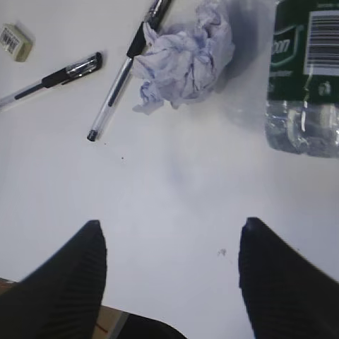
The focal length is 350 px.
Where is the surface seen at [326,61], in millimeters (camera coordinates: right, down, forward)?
(79, -54, 172)

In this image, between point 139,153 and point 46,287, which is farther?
point 139,153

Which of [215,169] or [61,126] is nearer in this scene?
[215,169]

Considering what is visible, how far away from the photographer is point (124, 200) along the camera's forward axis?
1.026 ft

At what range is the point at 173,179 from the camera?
0.942ft

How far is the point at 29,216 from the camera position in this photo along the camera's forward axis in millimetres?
371

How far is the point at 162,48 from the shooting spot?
22.5 cm

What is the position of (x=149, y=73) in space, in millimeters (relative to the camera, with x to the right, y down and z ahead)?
(-13, -63, 225)

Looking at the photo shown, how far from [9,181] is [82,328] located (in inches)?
12.65

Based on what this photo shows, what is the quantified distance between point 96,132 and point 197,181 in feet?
0.338

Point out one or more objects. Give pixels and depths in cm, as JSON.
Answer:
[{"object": "waste paper", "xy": [185, 60], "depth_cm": 21.4}]

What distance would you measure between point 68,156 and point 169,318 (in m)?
0.174

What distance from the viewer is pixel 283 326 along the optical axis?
80 mm

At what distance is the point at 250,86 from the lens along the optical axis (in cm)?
24.8

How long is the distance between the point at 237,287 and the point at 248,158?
102 millimetres

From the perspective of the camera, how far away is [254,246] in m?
0.100

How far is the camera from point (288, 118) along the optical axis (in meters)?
0.188

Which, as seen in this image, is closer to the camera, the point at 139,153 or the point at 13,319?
the point at 13,319
